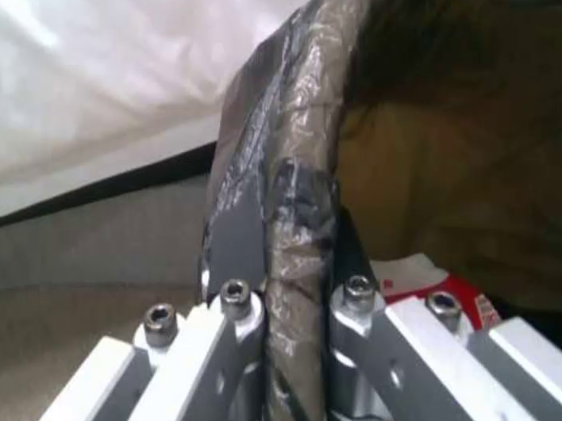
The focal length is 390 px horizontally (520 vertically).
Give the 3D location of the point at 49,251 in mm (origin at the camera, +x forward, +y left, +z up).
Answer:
(594, 375, -51)

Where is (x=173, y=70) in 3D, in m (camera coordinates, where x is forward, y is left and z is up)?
(0.407, 0.117, 0.115)

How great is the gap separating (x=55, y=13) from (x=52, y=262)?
14.63 inches

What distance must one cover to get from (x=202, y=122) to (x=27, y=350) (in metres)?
0.386

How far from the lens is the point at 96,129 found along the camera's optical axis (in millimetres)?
417

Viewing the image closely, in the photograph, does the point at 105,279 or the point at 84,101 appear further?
the point at 105,279

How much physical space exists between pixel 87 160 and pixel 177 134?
111 mm

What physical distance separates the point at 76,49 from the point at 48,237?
312 millimetres

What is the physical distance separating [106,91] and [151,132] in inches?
2.74

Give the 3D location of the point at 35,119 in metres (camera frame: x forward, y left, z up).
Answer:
(0.385, 0.263, 0.073)

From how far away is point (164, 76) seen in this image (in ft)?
1.336

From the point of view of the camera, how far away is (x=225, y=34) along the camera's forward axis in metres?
0.402

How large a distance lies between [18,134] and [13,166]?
3.9cm

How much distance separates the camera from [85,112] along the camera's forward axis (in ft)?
1.315

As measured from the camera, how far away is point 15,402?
1.703 feet

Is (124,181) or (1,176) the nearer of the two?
(1,176)

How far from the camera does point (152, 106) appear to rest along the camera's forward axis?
422 mm

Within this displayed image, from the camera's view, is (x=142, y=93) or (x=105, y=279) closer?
(x=142, y=93)

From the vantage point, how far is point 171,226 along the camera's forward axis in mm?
624

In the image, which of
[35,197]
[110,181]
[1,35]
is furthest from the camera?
[110,181]

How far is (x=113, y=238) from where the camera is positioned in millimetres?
610

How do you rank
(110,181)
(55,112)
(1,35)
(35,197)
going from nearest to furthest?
(1,35) → (55,112) → (35,197) → (110,181)

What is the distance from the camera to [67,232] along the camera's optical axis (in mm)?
584
